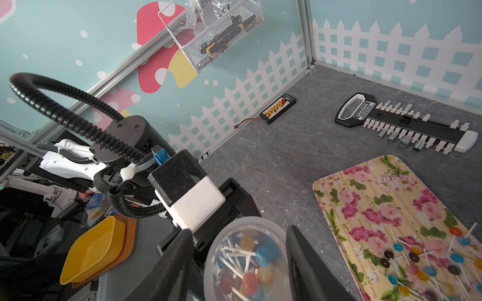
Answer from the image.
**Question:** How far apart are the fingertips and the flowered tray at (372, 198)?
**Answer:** 0.450 m.

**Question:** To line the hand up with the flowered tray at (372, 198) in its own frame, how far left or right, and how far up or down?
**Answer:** 0.320 m to the right, then 0.196 m down.

